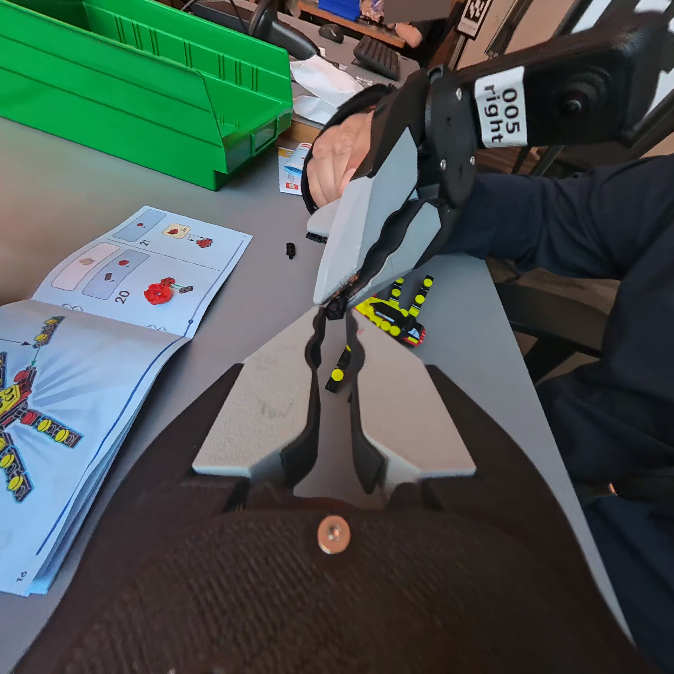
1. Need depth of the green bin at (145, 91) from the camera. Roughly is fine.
245 mm
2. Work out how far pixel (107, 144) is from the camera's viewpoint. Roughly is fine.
296 mm
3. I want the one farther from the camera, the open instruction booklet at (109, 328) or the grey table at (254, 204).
the grey table
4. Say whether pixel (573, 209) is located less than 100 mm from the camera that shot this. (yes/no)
no
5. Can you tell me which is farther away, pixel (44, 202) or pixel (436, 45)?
pixel (436, 45)
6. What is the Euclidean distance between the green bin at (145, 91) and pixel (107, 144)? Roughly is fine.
90 mm
